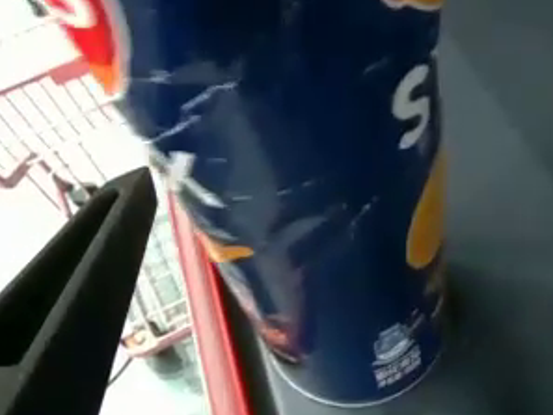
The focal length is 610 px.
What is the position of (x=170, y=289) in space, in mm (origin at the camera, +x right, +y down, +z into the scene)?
(-221, 176, 1330)

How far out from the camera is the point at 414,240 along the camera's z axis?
149 mm

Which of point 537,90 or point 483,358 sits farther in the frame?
point 537,90

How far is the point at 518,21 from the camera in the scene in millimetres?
308

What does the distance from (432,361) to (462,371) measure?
0.42 inches

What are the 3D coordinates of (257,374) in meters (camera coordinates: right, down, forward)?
(-0.006, 0.061, 0.224)

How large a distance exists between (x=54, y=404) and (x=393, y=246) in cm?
8.4

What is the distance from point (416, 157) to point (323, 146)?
26mm

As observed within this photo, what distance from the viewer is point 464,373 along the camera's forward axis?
20.3 centimetres

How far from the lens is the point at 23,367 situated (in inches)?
3.18

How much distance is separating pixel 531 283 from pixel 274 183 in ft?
0.46

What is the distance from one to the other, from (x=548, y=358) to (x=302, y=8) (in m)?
0.16

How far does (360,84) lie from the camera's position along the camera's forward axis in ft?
0.34

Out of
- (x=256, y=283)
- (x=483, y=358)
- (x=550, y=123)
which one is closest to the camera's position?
(x=256, y=283)

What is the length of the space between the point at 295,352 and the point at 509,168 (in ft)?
0.43

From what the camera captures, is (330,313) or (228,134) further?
(330,313)

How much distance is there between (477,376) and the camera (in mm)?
201

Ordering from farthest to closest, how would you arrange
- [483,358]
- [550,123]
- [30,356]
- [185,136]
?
[550,123] → [483,358] → [185,136] → [30,356]

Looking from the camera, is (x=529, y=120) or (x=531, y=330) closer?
(x=531, y=330)

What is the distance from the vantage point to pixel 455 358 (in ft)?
0.68

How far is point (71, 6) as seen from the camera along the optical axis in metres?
0.09

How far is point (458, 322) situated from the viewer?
21.4 cm

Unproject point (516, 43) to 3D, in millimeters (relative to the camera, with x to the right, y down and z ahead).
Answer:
(122, -83, 298)
